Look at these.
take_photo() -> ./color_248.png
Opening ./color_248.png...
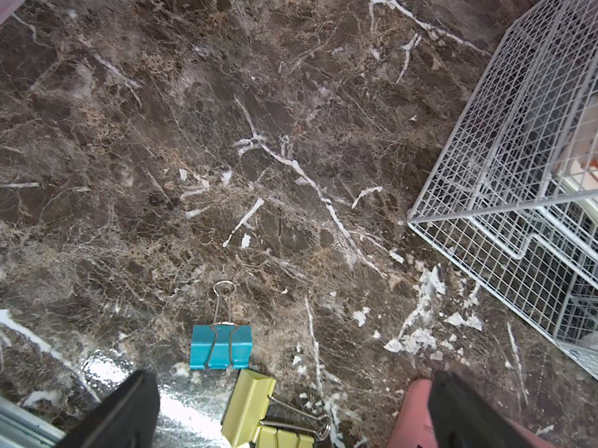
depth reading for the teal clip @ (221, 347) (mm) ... 269
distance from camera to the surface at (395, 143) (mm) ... 355
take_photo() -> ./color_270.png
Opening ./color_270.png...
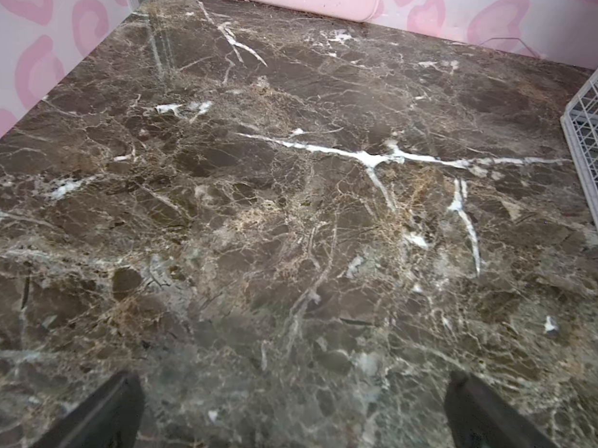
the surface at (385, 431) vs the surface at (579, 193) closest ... surface at (385, 431)
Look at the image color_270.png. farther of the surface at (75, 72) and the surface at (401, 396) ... surface at (75, 72)
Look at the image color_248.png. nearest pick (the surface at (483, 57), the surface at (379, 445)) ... surface at (379, 445)
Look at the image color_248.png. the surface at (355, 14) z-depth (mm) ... 357
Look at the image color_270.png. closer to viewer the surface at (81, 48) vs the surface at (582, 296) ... surface at (582, 296)
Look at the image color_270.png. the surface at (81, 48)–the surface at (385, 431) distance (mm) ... 382
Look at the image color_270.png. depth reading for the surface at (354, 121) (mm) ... 261
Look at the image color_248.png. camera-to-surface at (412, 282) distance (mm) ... 344
